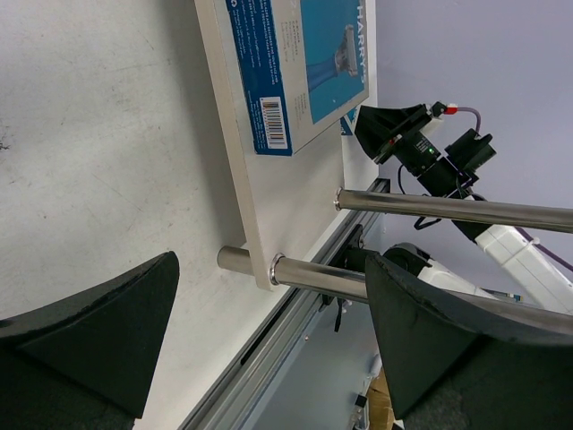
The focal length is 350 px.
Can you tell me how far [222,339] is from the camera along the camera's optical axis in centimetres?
38.3

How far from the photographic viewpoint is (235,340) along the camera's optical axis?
40.5cm

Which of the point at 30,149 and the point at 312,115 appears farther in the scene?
the point at 312,115

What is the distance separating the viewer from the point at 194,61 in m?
0.30

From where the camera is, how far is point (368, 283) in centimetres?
14.5

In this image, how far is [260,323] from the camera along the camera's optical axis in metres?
0.45

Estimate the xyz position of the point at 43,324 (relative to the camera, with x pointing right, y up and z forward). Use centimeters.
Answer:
(-5.1, -2.2, 7.4)

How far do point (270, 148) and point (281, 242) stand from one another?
0.329 ft

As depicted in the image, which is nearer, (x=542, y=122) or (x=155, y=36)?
(x=155, y=36)

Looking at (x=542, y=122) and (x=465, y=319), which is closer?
(x=465, y=319)

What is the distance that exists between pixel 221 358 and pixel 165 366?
85 mm

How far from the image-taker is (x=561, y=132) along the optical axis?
26.77 inches

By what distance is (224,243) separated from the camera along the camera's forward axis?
0.36 m

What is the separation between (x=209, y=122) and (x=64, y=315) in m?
0.27

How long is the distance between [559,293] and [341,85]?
0.45 meters

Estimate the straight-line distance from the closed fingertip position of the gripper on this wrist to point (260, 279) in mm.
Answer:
185

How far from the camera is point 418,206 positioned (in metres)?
0.38

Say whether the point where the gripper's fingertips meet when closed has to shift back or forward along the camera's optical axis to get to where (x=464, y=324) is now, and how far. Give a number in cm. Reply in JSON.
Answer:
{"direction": "back", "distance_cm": 7.4}

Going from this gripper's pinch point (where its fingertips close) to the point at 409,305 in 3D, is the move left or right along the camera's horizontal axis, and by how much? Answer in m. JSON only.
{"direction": "right", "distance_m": 0.040}

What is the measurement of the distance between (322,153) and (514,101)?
541mm

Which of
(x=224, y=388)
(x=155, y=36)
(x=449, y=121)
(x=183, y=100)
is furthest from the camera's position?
(x=449, y=121)

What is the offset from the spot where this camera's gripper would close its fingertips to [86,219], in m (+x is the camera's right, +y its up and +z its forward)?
(-0.127, 0.017, 0.084)

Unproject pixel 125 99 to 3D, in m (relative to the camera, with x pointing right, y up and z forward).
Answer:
(-0.112, 0.084, 0.247)

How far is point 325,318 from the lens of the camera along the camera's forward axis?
0.65 meters

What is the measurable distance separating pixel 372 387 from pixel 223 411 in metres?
0.79

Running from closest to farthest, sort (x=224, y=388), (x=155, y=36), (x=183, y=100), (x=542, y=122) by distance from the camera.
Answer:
(x=155, y=36) → (x=183, y=100) → (x=224, y=388) → (x=542, y=122)

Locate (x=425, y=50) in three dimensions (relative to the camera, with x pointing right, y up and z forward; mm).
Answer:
(295, 352, 730)
